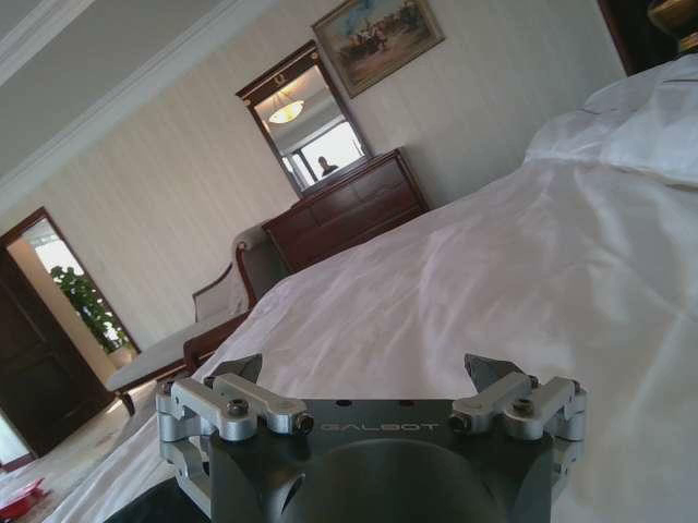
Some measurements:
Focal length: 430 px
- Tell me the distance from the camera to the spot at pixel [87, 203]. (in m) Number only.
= 4.03
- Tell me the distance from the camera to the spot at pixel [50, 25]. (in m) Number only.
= 2.52
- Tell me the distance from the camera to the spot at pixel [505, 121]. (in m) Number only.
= 3.13
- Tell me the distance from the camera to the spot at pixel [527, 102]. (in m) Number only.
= 3.07
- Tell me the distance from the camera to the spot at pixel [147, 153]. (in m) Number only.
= 3.76
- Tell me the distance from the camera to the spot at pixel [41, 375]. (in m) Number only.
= 4.38
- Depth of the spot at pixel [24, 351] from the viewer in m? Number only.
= 4.33
